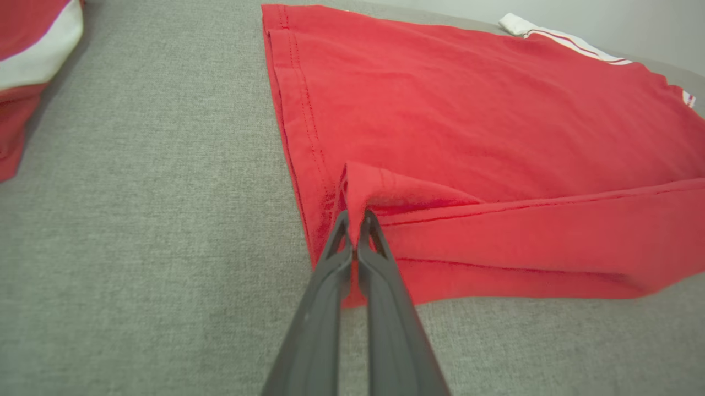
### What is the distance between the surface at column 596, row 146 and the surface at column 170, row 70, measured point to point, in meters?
~0.294 m

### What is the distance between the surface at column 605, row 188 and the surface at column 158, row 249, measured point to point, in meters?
~0.259 m

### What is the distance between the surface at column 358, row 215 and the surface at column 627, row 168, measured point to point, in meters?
~0.221 m

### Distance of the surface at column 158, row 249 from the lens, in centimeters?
11.2 cm or so.

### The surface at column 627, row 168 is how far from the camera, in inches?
Roughly 7.3 in.

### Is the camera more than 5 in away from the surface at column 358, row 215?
Nope

